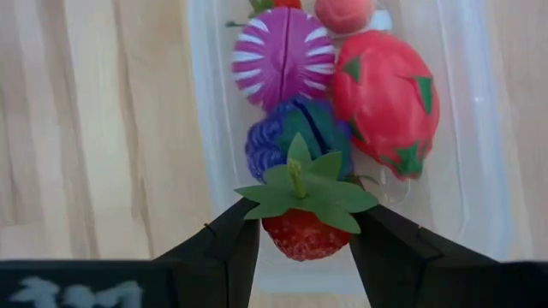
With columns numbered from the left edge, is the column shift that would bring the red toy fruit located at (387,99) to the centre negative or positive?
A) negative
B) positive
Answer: A)
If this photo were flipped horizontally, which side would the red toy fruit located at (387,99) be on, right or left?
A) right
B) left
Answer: B)
